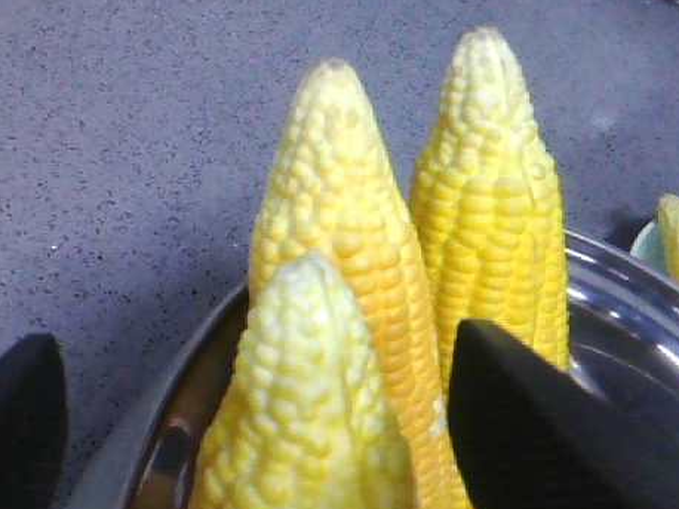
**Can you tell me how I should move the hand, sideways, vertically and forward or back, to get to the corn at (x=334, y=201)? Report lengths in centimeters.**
1.7 cm to the right, 1.5 cm up and 3.9 cm forward.

